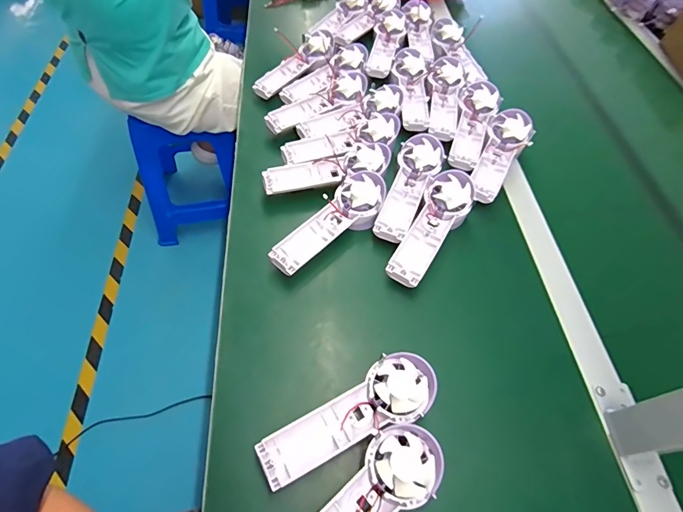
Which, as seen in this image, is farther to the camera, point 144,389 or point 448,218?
point 144,389

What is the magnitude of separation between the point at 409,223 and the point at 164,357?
90.0 cm

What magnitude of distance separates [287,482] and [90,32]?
97.0 centimetres

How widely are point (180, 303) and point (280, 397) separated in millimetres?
869

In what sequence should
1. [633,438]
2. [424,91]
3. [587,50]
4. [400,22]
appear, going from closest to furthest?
[633,438] → [424,91] → [400,22] → [587,50]

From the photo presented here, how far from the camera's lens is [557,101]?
864 millimetres

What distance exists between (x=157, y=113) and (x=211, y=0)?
1216 mm

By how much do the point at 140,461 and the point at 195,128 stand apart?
2.756 feet

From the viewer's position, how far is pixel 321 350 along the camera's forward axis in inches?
17.90

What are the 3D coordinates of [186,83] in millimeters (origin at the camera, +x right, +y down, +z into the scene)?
(-358, -398, 888)

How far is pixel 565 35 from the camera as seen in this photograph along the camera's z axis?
104.6cm

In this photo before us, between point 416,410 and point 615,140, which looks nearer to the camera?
point 416,410

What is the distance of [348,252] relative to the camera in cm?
52.0

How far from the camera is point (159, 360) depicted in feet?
3.589

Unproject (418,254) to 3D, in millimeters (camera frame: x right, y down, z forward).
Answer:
(93, -1, 487)

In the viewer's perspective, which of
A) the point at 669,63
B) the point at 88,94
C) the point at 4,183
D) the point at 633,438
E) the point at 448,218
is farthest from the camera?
the point at 88,94

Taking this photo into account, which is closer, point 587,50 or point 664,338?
point 664,338

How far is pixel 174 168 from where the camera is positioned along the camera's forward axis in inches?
59.25

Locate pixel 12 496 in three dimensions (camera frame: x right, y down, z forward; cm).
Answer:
(-22.7, 16.6, 25.8)

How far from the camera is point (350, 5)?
78.7 cm

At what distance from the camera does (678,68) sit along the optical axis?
0.812 m

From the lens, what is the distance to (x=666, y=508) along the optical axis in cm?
38.6

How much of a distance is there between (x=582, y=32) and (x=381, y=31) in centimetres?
59.5
